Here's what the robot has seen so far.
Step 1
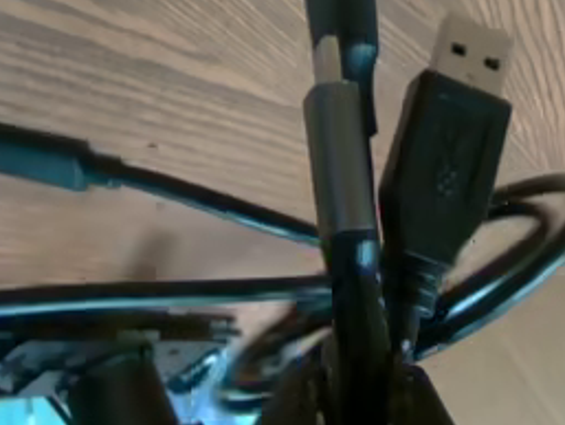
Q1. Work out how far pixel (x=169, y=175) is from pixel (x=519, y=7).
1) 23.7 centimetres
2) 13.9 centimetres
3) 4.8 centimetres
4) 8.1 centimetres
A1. 1) 23.7 centimetres

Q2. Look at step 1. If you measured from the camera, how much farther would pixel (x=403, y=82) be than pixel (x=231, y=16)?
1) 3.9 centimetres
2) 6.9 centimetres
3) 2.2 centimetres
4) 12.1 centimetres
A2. 4) 12.1 centimetres

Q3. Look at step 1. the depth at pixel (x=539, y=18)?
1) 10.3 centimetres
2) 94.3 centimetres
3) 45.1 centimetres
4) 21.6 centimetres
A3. 3) 45.1 centimetres

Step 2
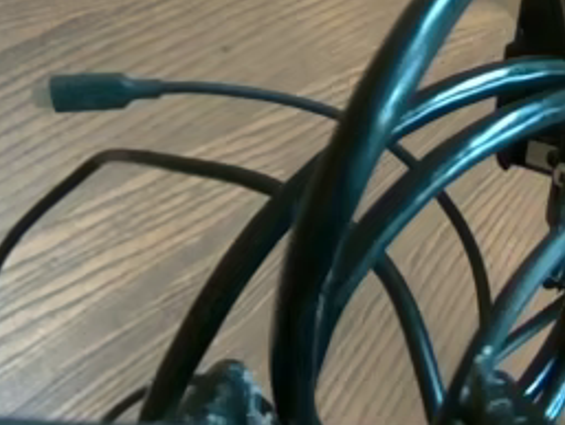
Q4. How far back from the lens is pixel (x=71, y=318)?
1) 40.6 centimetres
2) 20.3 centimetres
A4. 1) 40.6 centimetres

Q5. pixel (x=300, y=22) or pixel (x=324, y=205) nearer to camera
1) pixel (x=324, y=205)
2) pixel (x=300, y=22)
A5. 1) pixel (x=324, y=205)

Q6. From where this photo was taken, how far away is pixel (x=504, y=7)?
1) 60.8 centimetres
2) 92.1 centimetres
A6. 2) 92.1 centimetres

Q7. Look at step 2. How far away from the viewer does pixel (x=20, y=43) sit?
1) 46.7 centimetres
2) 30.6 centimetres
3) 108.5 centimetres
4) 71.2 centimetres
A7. 1) 46.7 centimetres

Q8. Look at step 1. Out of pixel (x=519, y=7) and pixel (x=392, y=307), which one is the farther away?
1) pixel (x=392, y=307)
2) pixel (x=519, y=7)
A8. 2) pixel (x=519, y=7)

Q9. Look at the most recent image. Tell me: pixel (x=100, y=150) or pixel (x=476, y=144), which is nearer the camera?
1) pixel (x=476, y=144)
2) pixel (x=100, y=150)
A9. 1) pixel (x=476, y=144)

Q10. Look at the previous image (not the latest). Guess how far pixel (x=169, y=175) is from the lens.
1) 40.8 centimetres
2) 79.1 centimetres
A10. 1) 40.8 centimetres

